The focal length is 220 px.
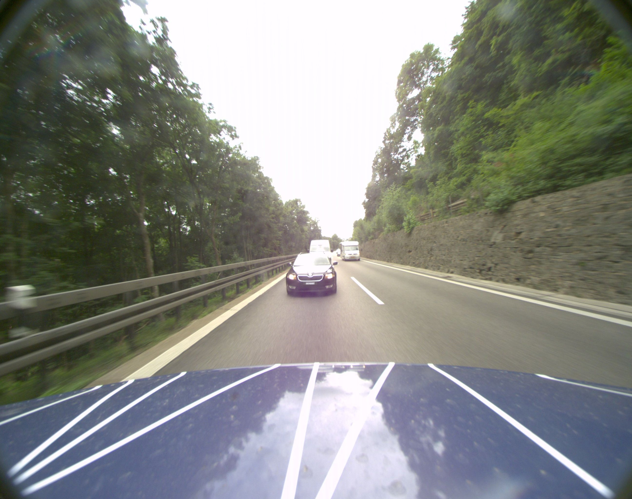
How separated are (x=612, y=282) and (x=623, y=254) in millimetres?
659

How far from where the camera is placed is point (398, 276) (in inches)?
490

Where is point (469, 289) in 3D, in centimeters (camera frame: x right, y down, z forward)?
(564, 139, 821)

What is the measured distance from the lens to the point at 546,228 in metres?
6.99

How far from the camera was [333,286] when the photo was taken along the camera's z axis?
896cm

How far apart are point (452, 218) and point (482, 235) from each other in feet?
10.2

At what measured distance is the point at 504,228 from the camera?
28.3ft

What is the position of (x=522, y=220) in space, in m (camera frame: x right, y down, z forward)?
(7.26, -1.11, 7.83)

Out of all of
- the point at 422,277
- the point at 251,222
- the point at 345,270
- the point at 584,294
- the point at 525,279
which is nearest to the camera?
the point at 584,294

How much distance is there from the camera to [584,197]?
6.10m

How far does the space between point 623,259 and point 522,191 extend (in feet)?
13.5

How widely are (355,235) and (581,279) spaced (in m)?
44.7

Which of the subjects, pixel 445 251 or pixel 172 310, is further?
pixel 445 251

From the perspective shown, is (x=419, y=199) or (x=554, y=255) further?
(x=419, y=199)

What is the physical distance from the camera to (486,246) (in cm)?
926

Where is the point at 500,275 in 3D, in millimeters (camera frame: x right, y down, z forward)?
(6846, 888, 8306)

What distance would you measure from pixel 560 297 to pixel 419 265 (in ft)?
29.5

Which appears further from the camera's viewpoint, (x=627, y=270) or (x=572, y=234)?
(x=572, y=234)

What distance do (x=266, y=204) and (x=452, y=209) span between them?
19511mm

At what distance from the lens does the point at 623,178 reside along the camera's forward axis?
5544 mm

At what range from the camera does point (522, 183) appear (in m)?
8.58

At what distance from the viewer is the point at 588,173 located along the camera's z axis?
684 cm

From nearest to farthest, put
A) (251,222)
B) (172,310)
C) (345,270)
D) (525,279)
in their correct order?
(172,310) → (525,279) → (345,270) → (251,222)
